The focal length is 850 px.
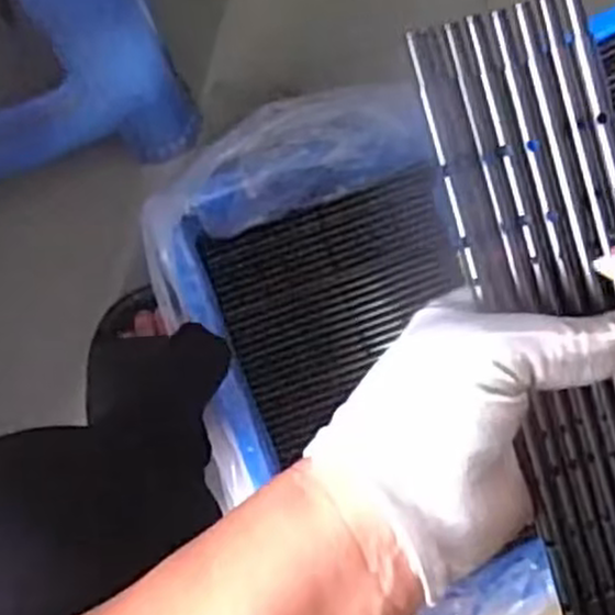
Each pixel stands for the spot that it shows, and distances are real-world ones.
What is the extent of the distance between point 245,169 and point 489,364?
1.600ft

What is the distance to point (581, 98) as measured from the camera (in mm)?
279

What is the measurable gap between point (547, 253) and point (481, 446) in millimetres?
75

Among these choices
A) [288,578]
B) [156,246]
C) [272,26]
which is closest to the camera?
[288,578]

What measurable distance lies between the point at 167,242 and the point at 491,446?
1.625ft

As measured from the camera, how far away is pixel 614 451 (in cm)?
29.6

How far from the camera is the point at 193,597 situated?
250 millimetres

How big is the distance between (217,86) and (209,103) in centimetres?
1.9

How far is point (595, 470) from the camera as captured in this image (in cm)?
29.8

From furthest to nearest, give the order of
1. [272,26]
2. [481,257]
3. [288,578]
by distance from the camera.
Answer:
1. [272,26]
2. [481,257]
3. [288,578]

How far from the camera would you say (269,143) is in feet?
2.41

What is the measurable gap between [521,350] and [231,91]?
0.63 meters

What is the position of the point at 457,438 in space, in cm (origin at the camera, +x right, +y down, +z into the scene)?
(4.5, 3.9, 25.1)

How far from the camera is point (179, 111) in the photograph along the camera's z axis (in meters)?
0.80

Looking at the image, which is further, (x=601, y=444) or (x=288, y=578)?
(x=601, y=444)

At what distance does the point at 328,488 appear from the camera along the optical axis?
252mm

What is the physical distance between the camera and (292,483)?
26.0cm

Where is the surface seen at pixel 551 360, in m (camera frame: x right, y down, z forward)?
(0.076, 0.017, 0.261)

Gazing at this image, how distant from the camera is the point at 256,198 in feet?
2.36

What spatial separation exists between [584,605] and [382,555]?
0.10 meters

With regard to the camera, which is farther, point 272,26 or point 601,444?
point 272,26

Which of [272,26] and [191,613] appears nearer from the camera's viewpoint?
[191,613]

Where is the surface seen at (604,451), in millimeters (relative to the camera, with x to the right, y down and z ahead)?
(106, 51, 296)
